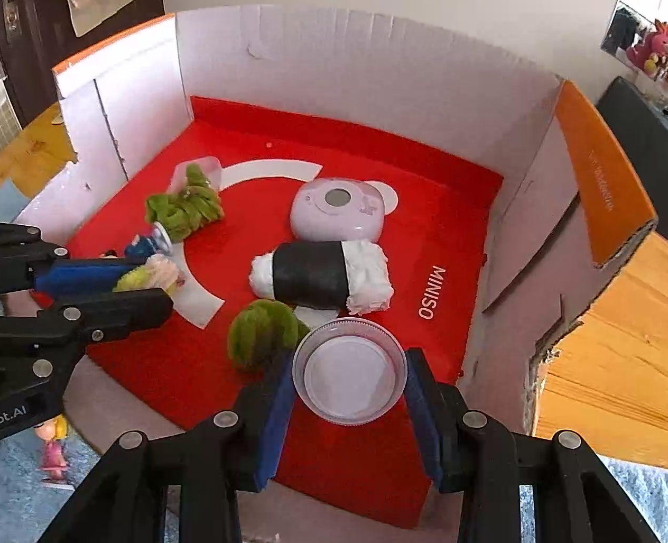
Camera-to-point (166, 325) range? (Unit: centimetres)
14.7 centimetres
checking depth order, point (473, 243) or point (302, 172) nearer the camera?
Point (473, 243)
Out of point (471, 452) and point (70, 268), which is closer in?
Point (471, 452)
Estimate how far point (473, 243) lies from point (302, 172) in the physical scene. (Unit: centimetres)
12.3 centimetres
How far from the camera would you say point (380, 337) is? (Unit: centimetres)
12.0 centimetres
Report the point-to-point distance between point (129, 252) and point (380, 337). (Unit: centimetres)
13.6 centimetres
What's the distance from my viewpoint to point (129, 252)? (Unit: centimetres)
15.1 centimetres
